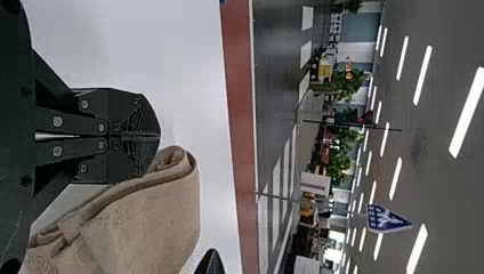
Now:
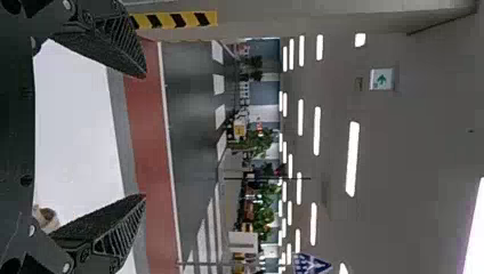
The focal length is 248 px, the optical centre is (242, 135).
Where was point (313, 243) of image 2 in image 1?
[391, 198]
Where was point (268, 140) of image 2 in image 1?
[357, 84]
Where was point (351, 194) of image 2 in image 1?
[454, 155]
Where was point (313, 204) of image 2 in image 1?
[399, 159]
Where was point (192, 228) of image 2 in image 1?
[269, 164]
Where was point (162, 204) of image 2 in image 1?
[244, 139]
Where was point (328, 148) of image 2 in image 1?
[433, 98]
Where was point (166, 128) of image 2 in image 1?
[251, 65]
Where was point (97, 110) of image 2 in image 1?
[213, 49]
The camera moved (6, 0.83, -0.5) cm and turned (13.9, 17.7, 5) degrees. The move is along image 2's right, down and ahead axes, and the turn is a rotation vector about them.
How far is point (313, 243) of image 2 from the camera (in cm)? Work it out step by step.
Match in image 1: (391, 198)
Lens distortion: small
Without the rotation = (391, 198) rotated by (-13.9, -17.7, -5) degrees = (315, 245)
Disparity in x = 315 − 313 = 2 px, too small to triangulate
Depth by eye ≈ 704.5 cm
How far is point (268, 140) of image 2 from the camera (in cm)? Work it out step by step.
Match in image 1: (357, 84)
Lens distortion: small
Without the rotation = (357, 84) rotated by (-13.9, -17.7, -5) degrees = (270, 141)
Disparity in x = 270 − 268 = 2 px, too small to triangulate
Depth by eye ≈ 966.0 cm
